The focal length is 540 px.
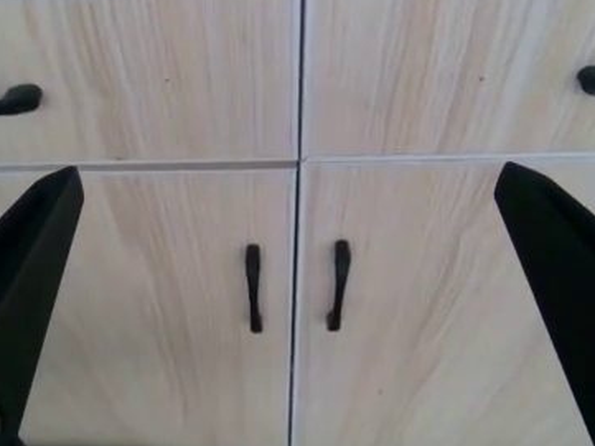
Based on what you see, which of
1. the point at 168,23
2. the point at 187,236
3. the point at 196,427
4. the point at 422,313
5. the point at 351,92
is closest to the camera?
the point at 168,23

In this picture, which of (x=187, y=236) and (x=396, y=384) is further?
(x=396, y=384)

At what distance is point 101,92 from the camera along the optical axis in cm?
33.8

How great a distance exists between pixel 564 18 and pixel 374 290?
316 millimetres

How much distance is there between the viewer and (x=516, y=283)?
0.598 meters

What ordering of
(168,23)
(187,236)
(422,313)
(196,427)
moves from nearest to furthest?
(168,23) < (187,236) < (422,313) < (196,427)

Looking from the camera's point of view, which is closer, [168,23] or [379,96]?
[168,23]

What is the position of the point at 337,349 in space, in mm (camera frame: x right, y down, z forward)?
(48, 156, 672)

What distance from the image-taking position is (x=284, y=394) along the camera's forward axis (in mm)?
771

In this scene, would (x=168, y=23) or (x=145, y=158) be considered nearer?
(x=168, y=23)

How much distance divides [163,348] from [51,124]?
359mm

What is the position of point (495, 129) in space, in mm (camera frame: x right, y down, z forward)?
(145, -69, 408)

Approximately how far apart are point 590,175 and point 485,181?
93 mm

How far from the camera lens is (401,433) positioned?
95.1 cm

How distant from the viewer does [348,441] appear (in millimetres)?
962

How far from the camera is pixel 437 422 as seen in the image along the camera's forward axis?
92.0 centimetres

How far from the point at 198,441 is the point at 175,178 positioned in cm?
67.5

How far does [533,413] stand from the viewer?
94.7cm

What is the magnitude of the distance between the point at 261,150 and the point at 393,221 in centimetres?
14.9

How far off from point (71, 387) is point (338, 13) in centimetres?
63.8

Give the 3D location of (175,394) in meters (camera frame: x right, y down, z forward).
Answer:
(-0.172, 0.241, 0.755)

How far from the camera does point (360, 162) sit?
0.414m

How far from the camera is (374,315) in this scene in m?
0.611
